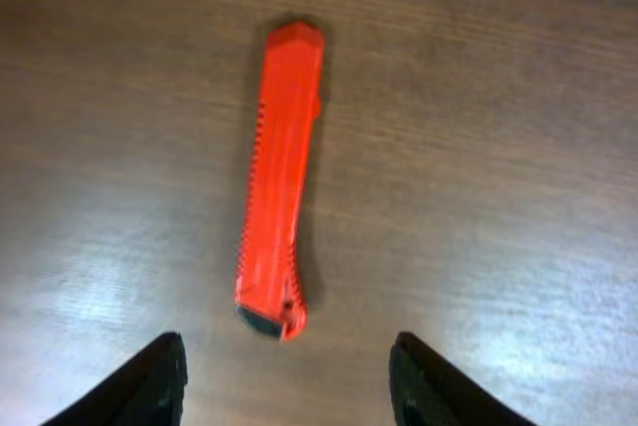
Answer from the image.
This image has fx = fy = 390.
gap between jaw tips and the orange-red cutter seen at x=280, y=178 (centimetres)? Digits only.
8.9

